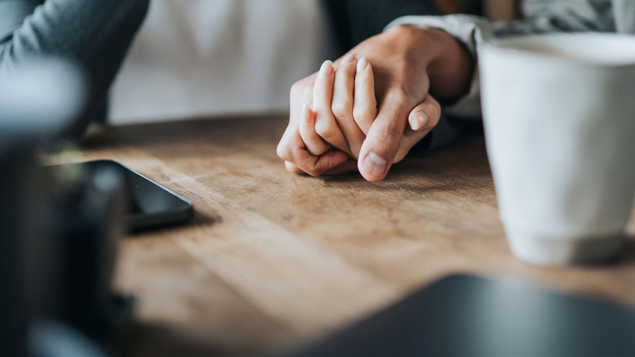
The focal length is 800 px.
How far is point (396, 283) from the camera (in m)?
0.46
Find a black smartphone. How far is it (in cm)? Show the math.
Location: (140, 196)
Edge pixels: (45, 166), (188, 219)
Apparent span = √((188 − 45)² + (219 − 166)²) = 153 px
Actual span ≈ 10.5 cm
Distance = focal length × actual span ÷ apparent span = 800 × 10.5 ÷ 153 = 54.9 cm
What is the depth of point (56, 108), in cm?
38.8
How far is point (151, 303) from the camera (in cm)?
44.2
